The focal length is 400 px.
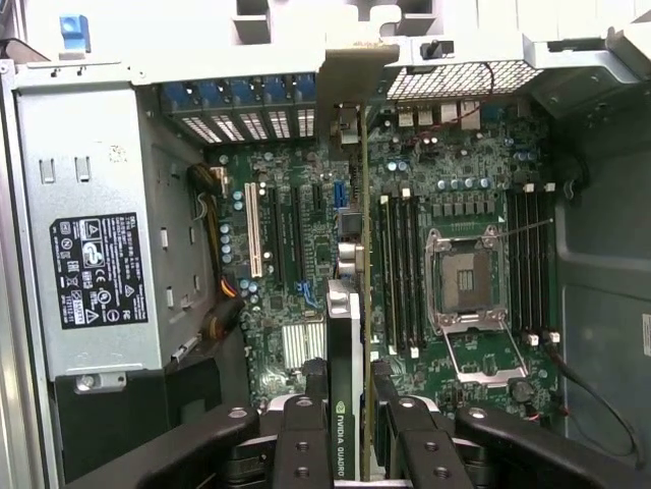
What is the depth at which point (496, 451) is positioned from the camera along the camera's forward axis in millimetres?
93

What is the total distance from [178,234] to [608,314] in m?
0.348

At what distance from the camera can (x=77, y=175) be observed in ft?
0.746

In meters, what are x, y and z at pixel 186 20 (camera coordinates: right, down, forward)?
(-0.134, -0.222, 0.385)

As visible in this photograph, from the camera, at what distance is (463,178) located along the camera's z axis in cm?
38.1

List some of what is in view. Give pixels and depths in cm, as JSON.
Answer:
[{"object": "CPU socket", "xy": [466, 276], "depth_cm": 38.6}, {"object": "gpu", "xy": [345, 345], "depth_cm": 13.0}, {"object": "power supply", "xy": [96, 233], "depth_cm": 22.9}, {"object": "motherboard", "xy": [305, 233], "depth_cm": 37.9}]

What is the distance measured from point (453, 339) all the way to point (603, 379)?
0.127 m

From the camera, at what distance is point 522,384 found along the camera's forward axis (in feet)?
1.280

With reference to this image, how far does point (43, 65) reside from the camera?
0.220 m

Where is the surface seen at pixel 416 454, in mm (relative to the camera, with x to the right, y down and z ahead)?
(19, 42, 81)

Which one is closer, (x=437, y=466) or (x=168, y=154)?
(x=437, y=466)

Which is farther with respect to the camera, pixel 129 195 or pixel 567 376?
pixel 567 376

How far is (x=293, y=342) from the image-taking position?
1.253ft

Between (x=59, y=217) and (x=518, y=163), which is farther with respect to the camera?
(x=518, y=163)

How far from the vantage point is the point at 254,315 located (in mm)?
381

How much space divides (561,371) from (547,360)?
0.037 metres

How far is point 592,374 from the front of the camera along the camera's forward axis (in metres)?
0.352
